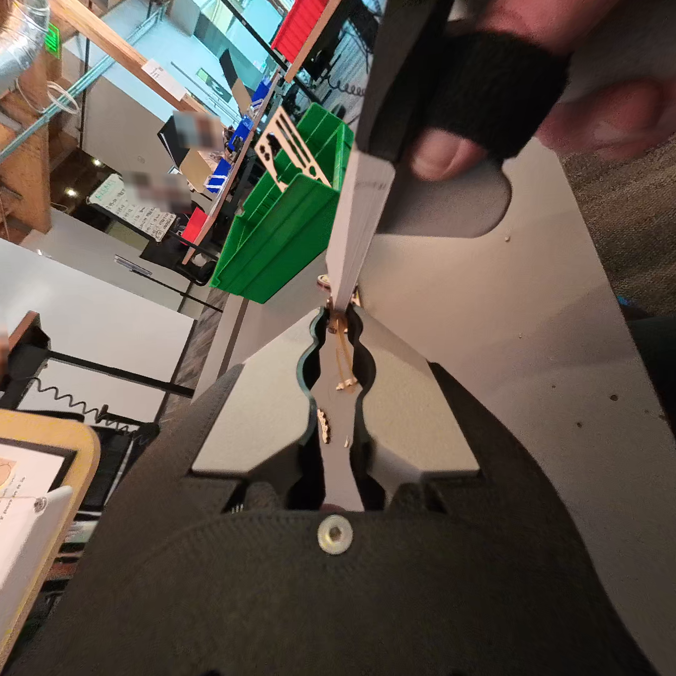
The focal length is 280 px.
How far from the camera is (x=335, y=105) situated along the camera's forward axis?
332.4 centimetres

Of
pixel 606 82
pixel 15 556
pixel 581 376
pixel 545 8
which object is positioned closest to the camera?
pixel 545 8

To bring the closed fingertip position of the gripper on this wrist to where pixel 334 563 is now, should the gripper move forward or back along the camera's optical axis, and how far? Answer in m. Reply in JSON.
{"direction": "back", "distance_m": 0.106}

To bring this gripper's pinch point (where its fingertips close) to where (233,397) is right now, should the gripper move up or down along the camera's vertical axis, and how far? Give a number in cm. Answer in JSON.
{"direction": "down", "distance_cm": 3.3}

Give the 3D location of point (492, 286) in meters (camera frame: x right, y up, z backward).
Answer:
(0.111, 0.037, -0.203)

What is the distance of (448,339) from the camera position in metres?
0.213

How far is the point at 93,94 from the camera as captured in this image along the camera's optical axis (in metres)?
4.978

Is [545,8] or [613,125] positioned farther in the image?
[613,125]

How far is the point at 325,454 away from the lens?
264 mm

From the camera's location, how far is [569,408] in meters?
0.144

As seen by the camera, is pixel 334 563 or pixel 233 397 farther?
pixel 233 397

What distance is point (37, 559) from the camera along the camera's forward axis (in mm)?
260

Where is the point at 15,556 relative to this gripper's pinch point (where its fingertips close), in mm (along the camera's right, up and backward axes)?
(-282, -206, -96)

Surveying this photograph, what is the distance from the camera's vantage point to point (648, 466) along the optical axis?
0.117 m

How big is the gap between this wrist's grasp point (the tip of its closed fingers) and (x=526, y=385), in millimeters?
116

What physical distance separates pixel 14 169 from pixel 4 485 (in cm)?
712.5

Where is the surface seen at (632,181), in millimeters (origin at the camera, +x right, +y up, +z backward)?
(803, 427, -774)

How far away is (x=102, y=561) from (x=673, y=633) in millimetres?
176

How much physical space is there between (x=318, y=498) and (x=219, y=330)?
60.6 centimetres

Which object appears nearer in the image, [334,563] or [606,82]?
[334,563]

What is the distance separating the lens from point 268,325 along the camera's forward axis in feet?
1.642

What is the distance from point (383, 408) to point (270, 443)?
0.031 m

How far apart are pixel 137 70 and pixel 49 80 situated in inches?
72.94

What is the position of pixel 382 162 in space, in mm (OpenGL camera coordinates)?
(14, 54, -87)

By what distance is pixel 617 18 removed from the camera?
7.7 centimetres

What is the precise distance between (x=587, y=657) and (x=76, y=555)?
1.179 metres

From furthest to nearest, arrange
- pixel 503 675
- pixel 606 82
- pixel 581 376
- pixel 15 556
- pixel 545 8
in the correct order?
pixel 15 556 → pixel 581 376 → pixel 606 82 → pixel 545 8 → pixel 503 675
